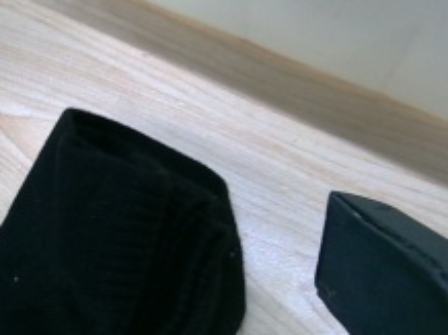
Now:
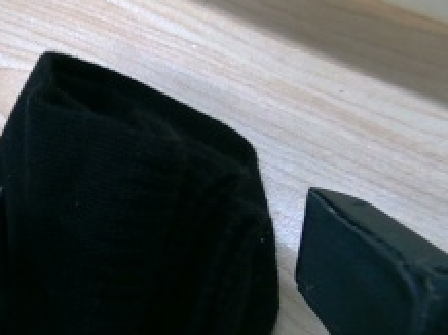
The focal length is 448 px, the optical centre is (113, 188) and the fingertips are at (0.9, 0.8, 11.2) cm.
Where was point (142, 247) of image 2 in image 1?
[138, 253]
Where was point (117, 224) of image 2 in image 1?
[119, 235]
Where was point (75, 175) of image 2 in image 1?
[88, 199]
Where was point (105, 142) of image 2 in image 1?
[112, 175]
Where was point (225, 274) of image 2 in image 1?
[200, 275]
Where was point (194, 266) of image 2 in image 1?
[177, 271]
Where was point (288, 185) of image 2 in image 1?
[254, 213]
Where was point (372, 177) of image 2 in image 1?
[320, 207]
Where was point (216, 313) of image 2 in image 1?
[195, 308]
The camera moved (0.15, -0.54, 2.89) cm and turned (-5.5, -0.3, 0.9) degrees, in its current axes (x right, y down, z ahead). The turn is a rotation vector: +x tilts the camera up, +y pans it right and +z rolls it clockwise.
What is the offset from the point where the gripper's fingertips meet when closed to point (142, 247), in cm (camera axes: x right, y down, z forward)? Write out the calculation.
Match in image 1: (138, 253)
Lens distortion: small
Corrected for the turn = (138, 253) rotated by (5.5, 0.3, -0.9) degrees = (141, 209)
Disparity in y = 209 - 247 = -38 px
Pixels from centre = 209 - 188 = 21 px
Depth = (focal length * move down - pixels from centre * move ahead) / disparity = (448 * (-0.54) - 21 * 2.89) / (-38) = (-241.92 - 60.69) / (-38) = -302.61 / (-38) = 8.0 cm
Right of the camera = (x - centre x) * depth / focal length = (142 - 113) * 8.0 / 448 = 0.5 cm
Down from the camera = (y - centre y) * depth / focal length = (247 - 188) * 8.0 / 448 = 1.1 cm
From the fingertips = (right, down, depth) - fingertips = (0.5, 1.1, 8.0) - (0.9, 0.8, 11.2) = (-0.4, 0.3, -3.2) cm
Between the fingers? maybe
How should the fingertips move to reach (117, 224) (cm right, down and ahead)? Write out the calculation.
Match in image 1: (119, 235)
Lens distortion: small
Corrected for the turn = (119, 235) rotated by (5.5, 0.3, -0.9) degrees = (122, 192)
Disparity in y = 192 - 224 = -32 px
Pixels from centre = 192 - 188 = 4 px
Depth = (focal length * move down - pixels from centre * move ahead) / disparity = (448 * (-0.54) - 4 * 2.89) / (-32) = (-241.92 - 11.56) / (-32) = -253.48 / (-32) = 7.9 cm
Right of the camera = (x - centre x) * depth / focal length = (117 - 113) * 7.9 / 448 = 0.1 cm
Down from the camera = (y - centre y) * depth / focal length = (224 - 188) * 7.9 / 448 = 0.6 cm
From the fingertips = (right, down, depth) - fingertips = (0.1, 0.6, 7.9) - (0.9, 0.8, 11.2) = (-0.8, -0.2, -3.3) cm
Between the fingers? maybe
